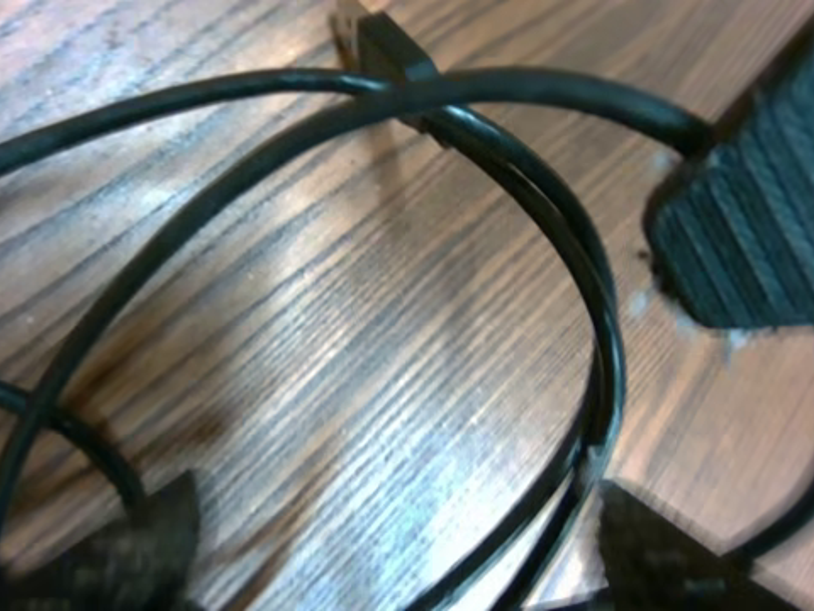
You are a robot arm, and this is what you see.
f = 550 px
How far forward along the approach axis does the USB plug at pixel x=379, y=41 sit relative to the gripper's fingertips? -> 0.069 meters
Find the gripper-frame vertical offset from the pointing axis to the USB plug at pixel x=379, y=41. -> 0.071 meters up
